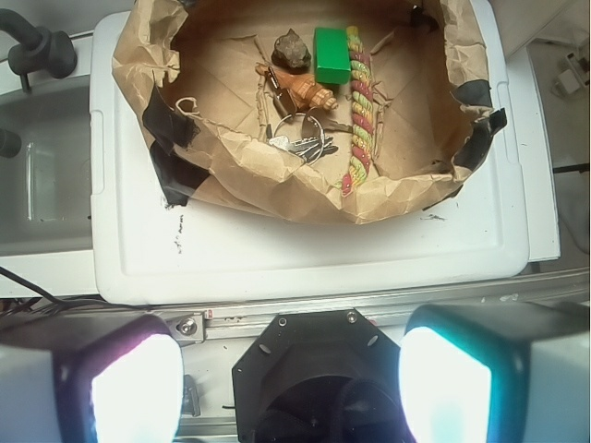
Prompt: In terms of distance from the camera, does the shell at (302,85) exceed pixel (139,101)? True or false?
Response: True.

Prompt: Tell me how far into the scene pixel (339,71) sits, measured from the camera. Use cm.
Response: About 25.3cm from the camera.

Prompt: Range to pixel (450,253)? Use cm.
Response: 27.6cm or so.

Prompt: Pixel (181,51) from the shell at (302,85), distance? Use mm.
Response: Best guess: 124mm.

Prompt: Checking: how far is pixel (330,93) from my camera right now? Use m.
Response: Approximately 0.268m.

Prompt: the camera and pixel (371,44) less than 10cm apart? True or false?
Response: False.

